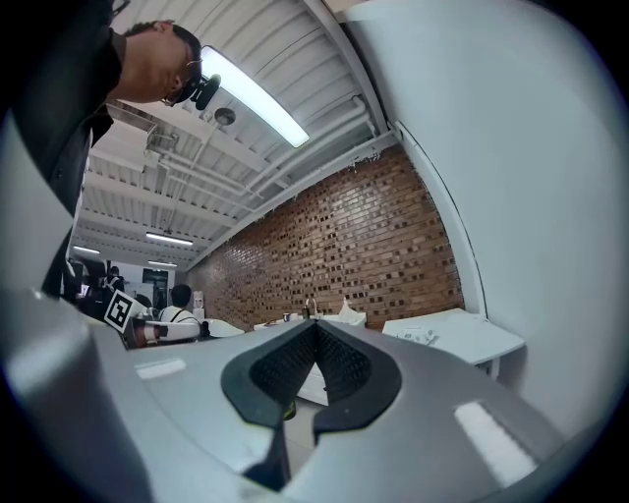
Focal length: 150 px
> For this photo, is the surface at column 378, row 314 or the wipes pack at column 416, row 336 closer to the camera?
wipes pack at column 416, row 336
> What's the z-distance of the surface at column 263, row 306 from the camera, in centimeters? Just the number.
204.2
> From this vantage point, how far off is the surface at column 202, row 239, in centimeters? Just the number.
389.6
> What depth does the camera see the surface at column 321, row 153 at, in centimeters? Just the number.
196.6
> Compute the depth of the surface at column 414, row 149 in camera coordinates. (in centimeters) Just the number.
103.3
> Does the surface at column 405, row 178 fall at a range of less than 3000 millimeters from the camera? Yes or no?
yes
